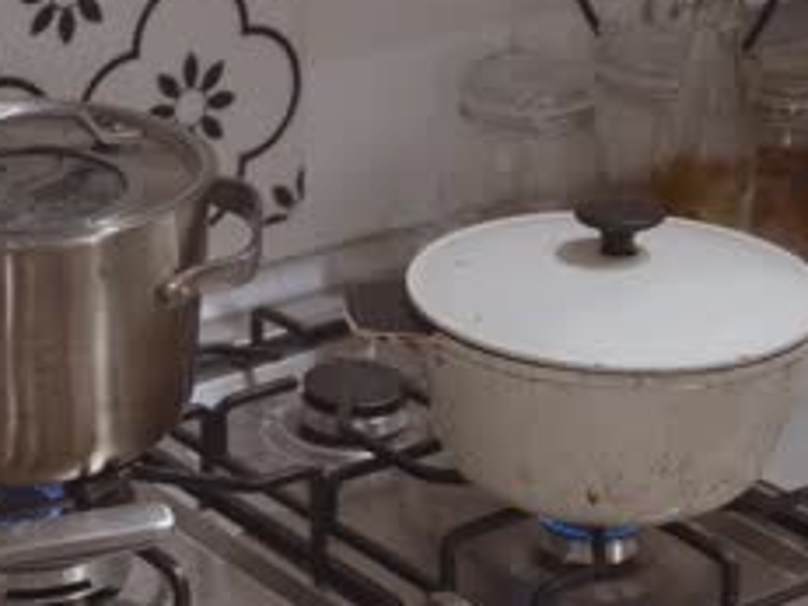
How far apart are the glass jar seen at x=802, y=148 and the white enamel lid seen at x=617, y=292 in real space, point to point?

0.55 metres.

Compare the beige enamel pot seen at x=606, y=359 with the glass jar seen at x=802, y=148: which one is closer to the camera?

The beige enamel pot.

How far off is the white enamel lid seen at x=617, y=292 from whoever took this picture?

2.06 metres.

